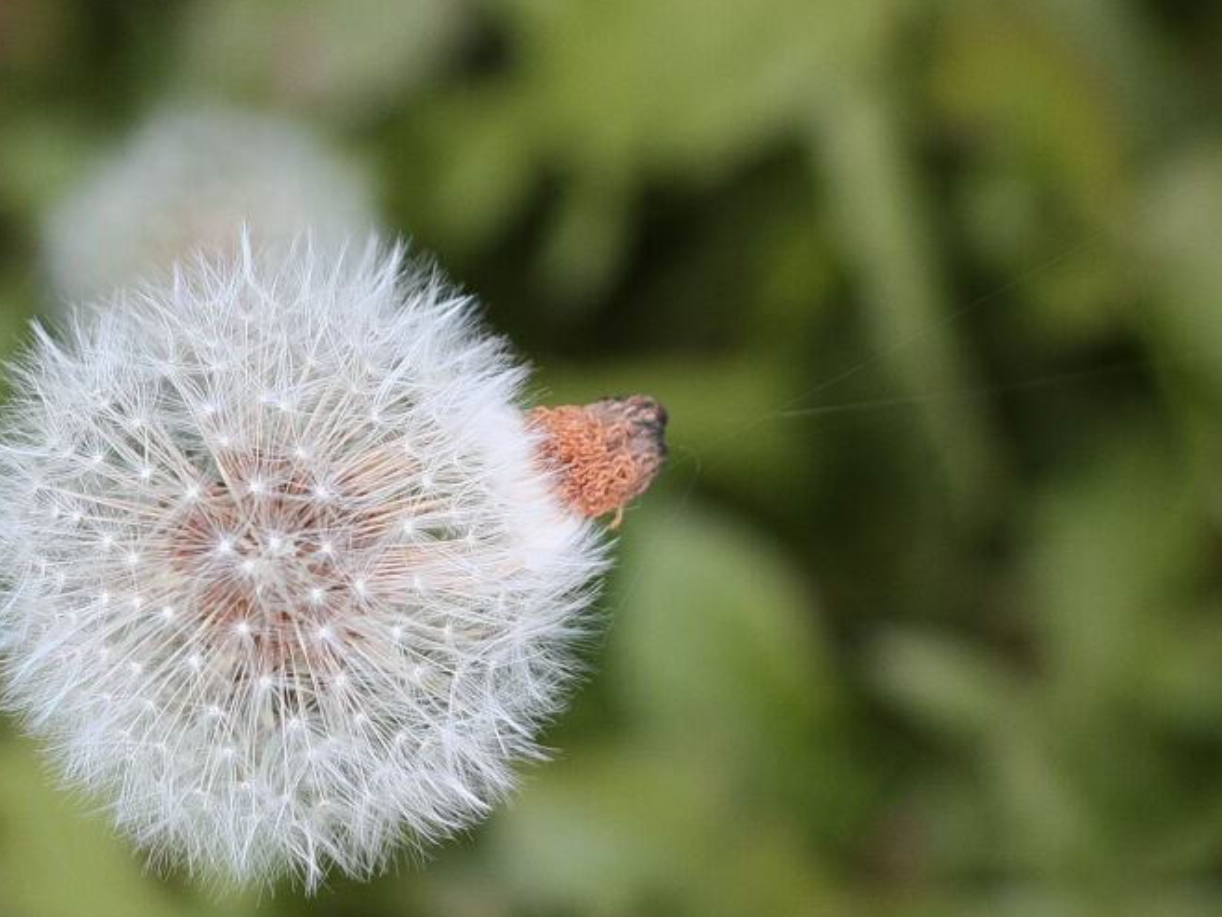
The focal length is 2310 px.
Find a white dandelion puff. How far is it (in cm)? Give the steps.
Pixel: (279, 558)
Edge pixels: (106, 304), (458, 826)
Size in the image = √((458 - 106)² + (826 - 304)²) = 630 px
Actual size ≈ 3.8 cm
Distance from the camera = focal length × actual size / size in the image = 2310 × 3.8 / 630 = 13.9 cm
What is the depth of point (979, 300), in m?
0.26
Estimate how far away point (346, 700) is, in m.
0.14
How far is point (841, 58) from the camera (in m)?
0.25
